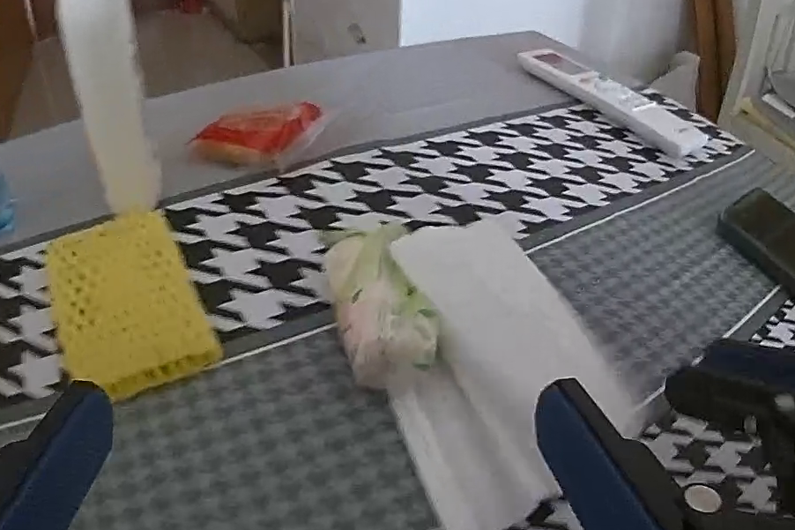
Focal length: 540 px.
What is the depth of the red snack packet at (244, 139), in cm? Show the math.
Physical span: about 8.1 cm
Edge pixels: (193, 148), (313, 128)
Apparent span = sqrt((313 - 193)^2 + (148 - 128)^2) = 122 px
Distance from the camera = focal length * physical span / apparent span = 540 * 8.1 / 122 = 35.9 cm
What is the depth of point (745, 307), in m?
0.231
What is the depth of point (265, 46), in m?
2.733
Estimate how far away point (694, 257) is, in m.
0.265
